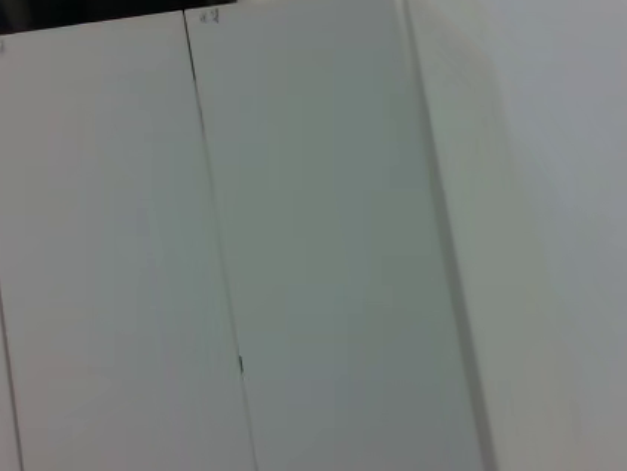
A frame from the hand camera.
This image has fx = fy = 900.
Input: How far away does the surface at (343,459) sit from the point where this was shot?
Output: 1.30 meters
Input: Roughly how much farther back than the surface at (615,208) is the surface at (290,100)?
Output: 0.62 meters
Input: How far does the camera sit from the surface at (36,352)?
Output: 1.34 meters
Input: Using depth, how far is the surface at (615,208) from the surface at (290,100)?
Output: 0.71 meters
